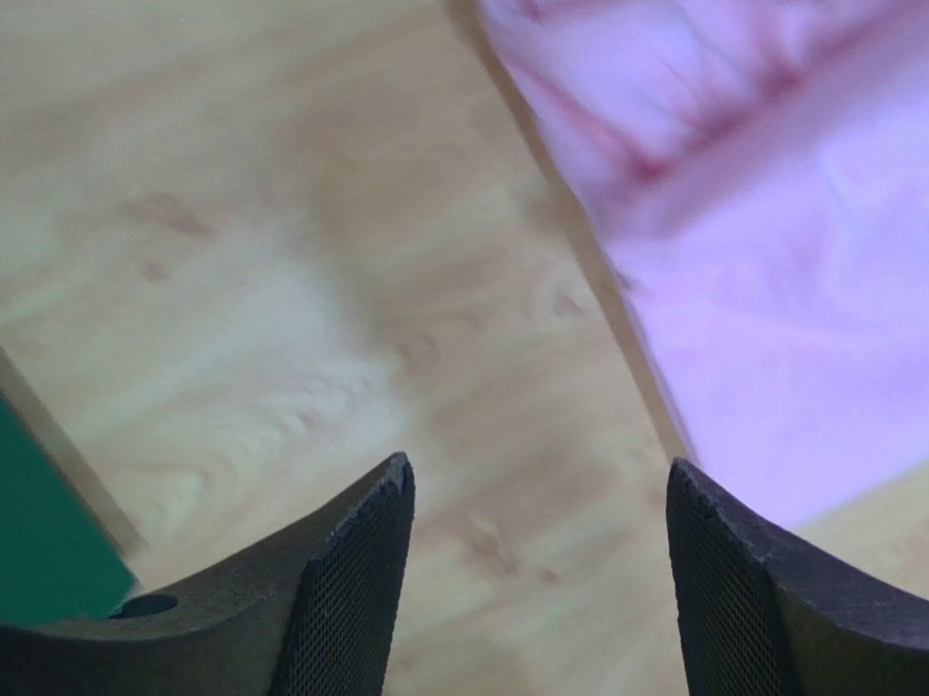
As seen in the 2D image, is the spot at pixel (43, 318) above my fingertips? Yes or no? Yes.
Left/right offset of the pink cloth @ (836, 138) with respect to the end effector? 10.0 cm right.
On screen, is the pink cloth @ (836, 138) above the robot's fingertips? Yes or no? Yes.
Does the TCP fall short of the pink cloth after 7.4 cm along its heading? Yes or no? Yes.
